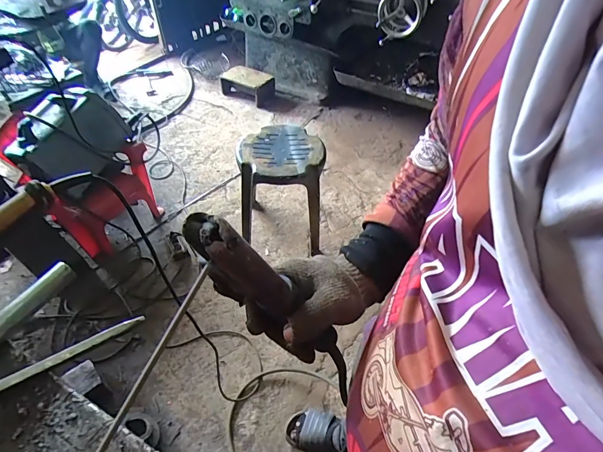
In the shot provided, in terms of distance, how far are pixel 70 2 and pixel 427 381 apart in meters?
1.486

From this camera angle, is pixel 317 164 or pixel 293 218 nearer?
pixel 317 164

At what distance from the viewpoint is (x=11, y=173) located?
170.7cm

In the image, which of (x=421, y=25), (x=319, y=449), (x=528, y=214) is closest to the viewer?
(x=528, y=214)

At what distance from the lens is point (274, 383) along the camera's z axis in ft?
3.913

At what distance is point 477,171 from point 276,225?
1.465m

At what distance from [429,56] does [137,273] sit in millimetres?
1977

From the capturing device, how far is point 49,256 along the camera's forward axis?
132.8 centimetres

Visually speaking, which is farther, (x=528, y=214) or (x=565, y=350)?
(x=528, y=214)

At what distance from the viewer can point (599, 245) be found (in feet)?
0.482

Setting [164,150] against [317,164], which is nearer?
[317,164]

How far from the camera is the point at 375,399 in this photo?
264 millimetres

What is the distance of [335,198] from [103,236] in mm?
1024

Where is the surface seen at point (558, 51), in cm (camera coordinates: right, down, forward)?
(10.3, -7.0, 14.7)

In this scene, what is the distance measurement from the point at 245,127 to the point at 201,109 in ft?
1.021

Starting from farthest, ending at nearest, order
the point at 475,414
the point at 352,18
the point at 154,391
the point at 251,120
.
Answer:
the point at 251,120 → the point at 352,18 → the point at 154,391 → the point at 475,414

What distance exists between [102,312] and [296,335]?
1290 mm

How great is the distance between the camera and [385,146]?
2.073 meters

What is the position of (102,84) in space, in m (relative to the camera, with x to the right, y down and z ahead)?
(-1.227, -0.873, 2.251)

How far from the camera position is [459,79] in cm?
25.0

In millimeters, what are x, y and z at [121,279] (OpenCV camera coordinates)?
(-702, 208, 1423)

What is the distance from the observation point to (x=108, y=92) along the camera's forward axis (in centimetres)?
220.5

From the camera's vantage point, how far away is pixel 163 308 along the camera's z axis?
1.398 meters
